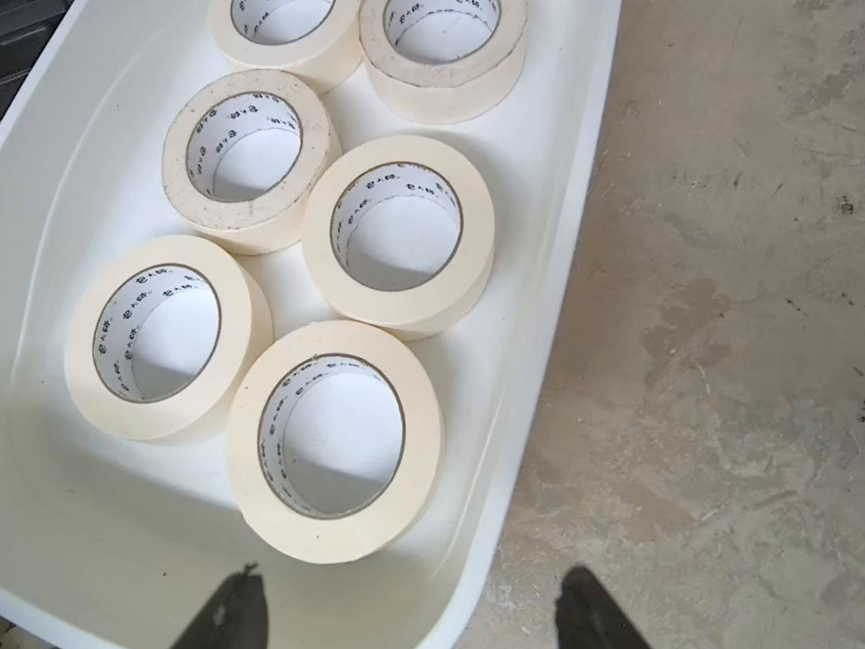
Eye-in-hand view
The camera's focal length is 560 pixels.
Can you tell how far the tape roll at <156, 363> is from the camera? No need to be exact. Reply in plain English.
It's about 362 millimetres away.
Do I correct left or right to get aligned with the tape roll at <156, 363>? Reply in plain English.
left
